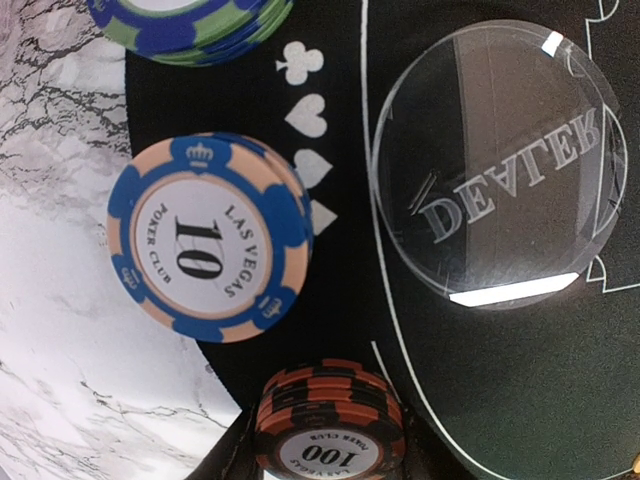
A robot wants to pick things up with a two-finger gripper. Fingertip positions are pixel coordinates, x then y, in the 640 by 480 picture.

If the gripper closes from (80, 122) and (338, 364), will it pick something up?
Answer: Yes

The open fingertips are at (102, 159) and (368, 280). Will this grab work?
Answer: Yes

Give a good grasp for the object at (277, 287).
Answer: [[131, 119], [315, 325]]

